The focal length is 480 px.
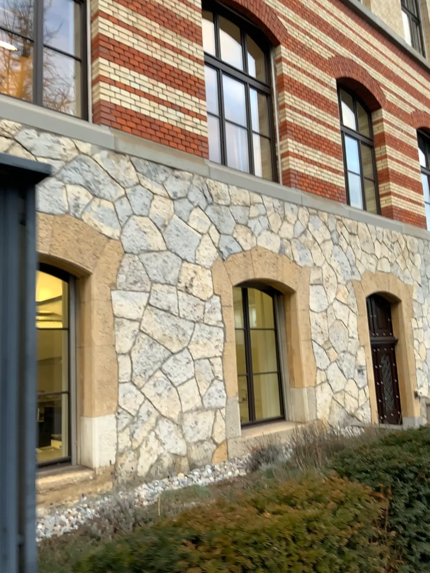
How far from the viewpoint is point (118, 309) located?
4793mm

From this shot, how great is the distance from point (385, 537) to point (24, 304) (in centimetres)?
172

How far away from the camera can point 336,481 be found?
206cm

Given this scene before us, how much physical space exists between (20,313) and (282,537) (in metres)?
1.10

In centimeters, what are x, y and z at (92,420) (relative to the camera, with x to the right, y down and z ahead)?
(-118, 135, 459)

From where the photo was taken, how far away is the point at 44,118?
15.1ft

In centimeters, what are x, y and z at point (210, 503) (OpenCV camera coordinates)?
(-1, 84, 179)

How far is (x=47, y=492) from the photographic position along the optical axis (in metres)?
4.19

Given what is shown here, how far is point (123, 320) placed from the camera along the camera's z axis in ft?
15.8

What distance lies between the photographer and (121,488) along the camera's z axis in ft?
14.7

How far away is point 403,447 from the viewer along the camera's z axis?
242 centimetres

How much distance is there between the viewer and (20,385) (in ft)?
4.29

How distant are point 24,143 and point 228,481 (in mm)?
3405

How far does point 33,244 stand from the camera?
1396mm

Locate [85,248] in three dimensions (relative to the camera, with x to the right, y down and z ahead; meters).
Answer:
(-1.26, -0.31, 4.66)

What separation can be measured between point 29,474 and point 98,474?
3423 millimetres

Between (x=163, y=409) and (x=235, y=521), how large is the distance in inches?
137
